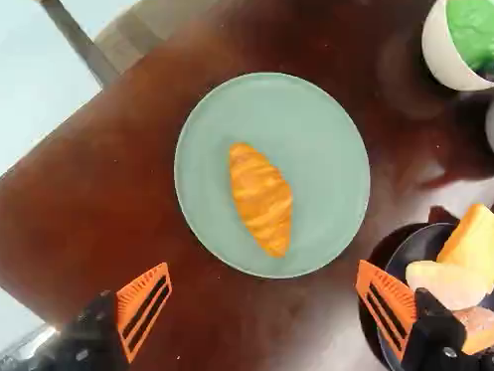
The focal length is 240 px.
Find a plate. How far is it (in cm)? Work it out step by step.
Position in the image: (338, 173)
Endpoints: (271, 73), (271, 278)
Size in pixels = 278 - 73 = 205 px
Physical size ~ 25.8 cm
Depth = focal length * physical size / size in pixels = 240 * 25.8 / 205 = 30.2 cm
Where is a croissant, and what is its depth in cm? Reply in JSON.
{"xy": [261, 199], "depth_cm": 26.4}
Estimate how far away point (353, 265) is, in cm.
34.2
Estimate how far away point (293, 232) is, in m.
0.312
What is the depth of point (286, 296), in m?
0.315
